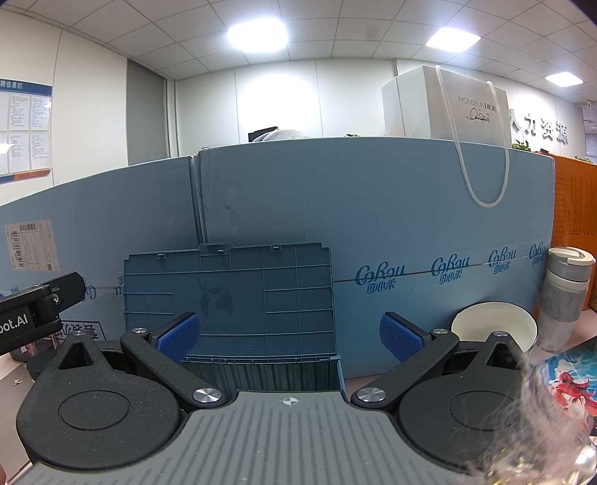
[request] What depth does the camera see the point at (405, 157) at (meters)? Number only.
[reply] 0.244
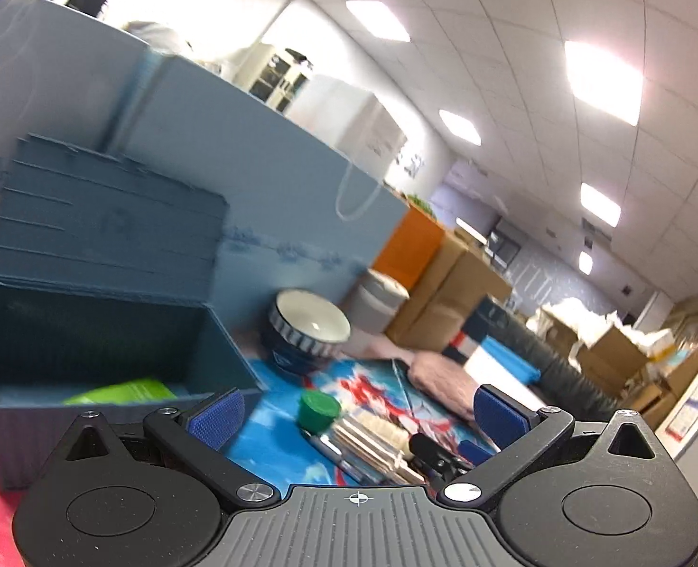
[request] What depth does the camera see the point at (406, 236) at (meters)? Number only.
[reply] 0.699
